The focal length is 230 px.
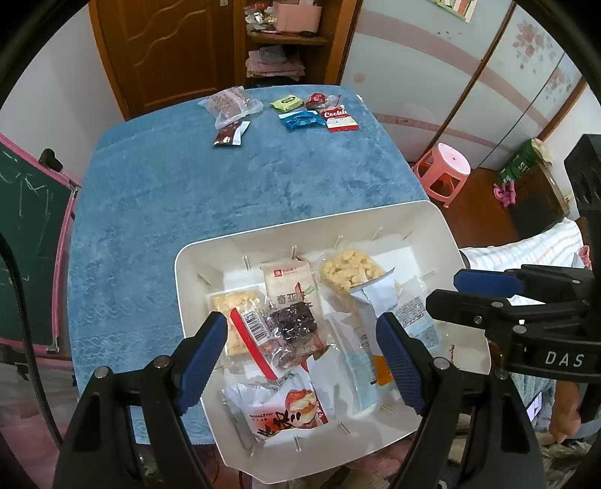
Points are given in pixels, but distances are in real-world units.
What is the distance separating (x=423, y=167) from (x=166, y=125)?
4.685ft

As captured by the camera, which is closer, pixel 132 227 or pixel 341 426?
pixel 341 426

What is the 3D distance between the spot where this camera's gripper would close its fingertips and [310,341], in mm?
127

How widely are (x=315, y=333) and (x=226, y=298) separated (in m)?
0.10

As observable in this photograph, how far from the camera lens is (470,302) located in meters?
0.10

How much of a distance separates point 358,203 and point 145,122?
498mm

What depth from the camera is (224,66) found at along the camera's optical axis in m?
1.03

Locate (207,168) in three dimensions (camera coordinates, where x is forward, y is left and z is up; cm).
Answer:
(34.0, 15.0, 14.2)

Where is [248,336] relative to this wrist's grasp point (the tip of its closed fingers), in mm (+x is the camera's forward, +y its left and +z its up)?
(93, 51, -48)

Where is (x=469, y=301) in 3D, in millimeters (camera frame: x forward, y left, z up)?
(97, -91, -25)

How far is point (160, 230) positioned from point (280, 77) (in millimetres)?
1052

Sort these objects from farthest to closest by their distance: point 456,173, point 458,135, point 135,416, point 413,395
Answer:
point 458,135 → point 456,173 → point 135,416 → point 413,395

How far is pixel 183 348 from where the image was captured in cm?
8.1

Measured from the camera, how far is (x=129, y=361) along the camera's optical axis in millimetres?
221

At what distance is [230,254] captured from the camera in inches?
9.72

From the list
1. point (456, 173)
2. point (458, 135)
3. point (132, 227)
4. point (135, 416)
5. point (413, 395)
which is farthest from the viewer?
point (458, 135)

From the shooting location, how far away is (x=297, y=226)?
236mm

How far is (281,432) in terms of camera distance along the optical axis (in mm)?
217

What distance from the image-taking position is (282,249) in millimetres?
268

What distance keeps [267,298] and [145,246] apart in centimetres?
19.4

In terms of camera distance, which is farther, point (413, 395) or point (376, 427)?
point (376, 427)

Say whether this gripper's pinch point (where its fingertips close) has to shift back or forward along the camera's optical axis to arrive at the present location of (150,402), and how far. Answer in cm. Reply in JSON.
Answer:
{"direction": "back", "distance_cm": 8.0}

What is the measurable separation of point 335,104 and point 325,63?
515 mm

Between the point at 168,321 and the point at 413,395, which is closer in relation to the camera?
the point at 413,395

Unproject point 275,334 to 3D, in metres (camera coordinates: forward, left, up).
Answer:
(0.231, 0.025, -0.083)

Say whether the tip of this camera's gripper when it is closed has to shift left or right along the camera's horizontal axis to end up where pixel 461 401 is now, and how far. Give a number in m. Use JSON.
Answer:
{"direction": "right", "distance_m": 0.052}

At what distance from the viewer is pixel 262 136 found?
0.38 meters
